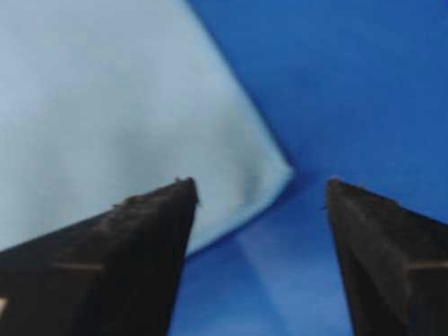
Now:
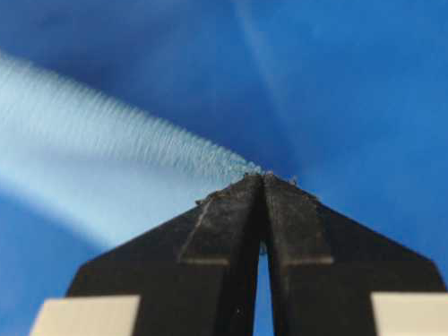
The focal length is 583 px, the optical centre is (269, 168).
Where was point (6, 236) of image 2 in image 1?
out of view
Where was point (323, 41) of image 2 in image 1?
out of view
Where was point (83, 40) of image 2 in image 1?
out of view
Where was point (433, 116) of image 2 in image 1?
[319, 27]
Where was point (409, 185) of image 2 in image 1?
[298, 112]
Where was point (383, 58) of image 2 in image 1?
out of view
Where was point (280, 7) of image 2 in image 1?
out of view
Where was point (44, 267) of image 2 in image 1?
out of view
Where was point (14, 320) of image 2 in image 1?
out of view
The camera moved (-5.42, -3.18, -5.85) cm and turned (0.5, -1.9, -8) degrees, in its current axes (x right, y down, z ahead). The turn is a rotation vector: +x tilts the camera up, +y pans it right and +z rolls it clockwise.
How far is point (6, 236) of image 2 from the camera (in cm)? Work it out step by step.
Same point in image 1: out of view, so can't triangulate
Estimated depth: about 33.7 cm
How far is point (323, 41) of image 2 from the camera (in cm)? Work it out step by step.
Same point in image 1: out of view, so can't triangulate
Estimated depth: about 36.8 cm
